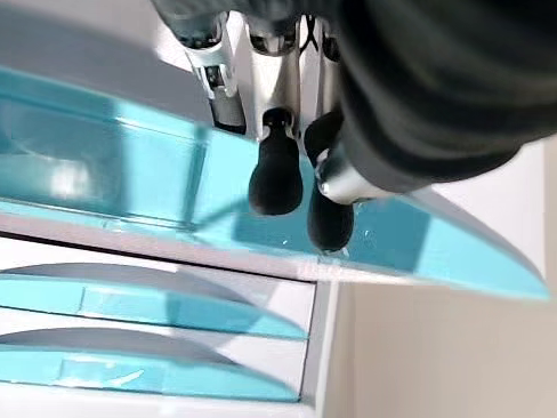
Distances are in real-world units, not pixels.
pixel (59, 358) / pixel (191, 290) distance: 147 millimeters.
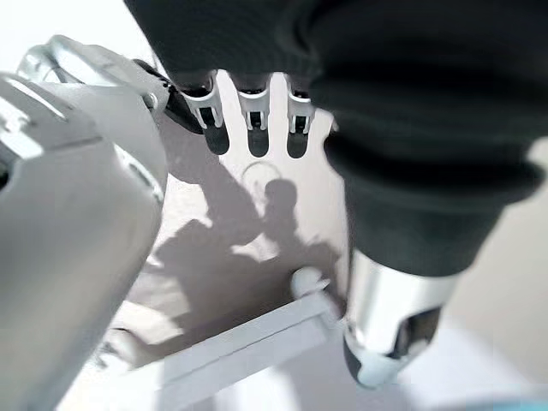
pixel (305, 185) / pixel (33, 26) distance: 694 millimeters.
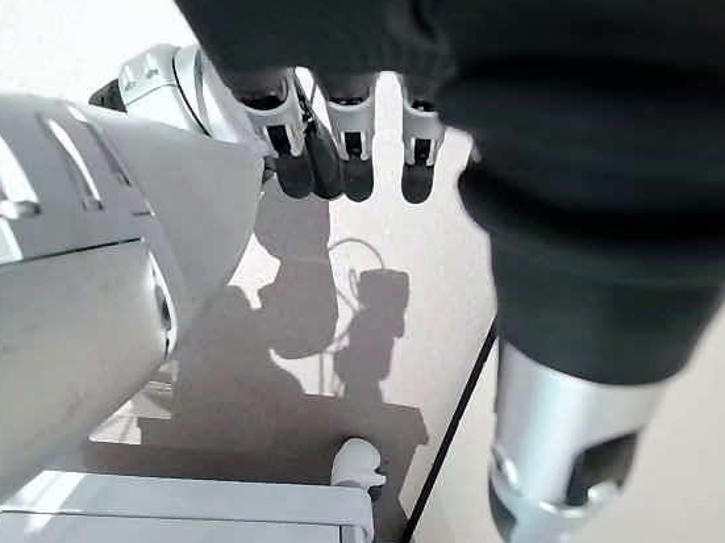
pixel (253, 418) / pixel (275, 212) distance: 426 millimeters.
